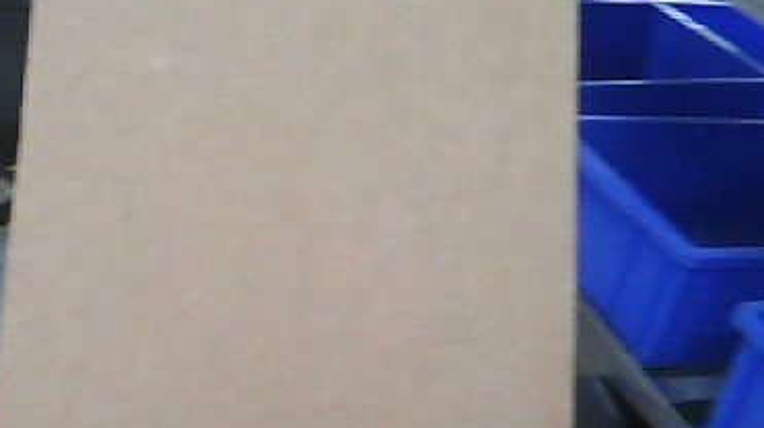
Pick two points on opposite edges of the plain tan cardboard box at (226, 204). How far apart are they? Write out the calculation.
Actual size: about 4.5 cm
Opposite edges: (18, 203), (574, 207)
Size in the image = sqrt((574 - 18)^2 + (207 - 203)^2) = 556 px
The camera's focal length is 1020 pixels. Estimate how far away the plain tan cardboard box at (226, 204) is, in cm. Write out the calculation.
Depth = focal length * actual size / size in the image = 1020 * 4.5 / 556 = 8.3 cm
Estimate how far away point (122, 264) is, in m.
0.081
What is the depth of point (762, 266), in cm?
107.5
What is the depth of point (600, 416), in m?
0.096
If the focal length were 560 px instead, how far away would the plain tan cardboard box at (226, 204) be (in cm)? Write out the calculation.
Depth = focal length * actual size / size in the image = 560 * 4.5 / 556 = 4.5 cm
